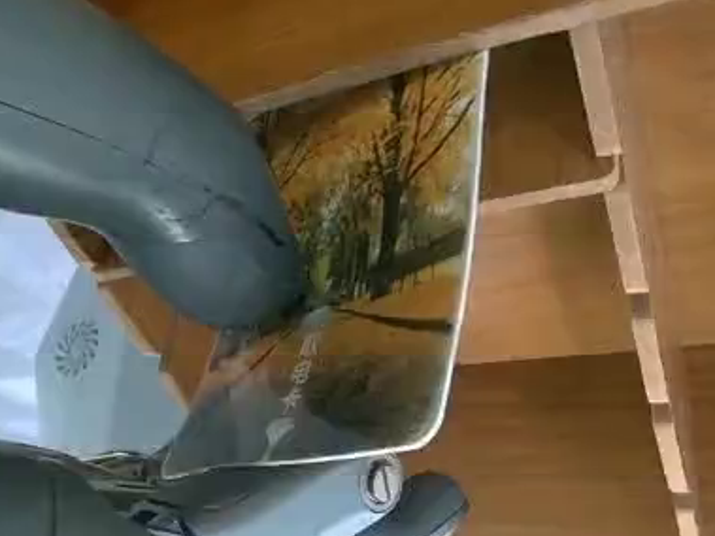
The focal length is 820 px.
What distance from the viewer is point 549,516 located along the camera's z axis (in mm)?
215

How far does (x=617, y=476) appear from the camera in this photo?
21.5cm

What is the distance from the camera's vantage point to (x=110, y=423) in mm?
1105

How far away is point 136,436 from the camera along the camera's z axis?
1.125 m
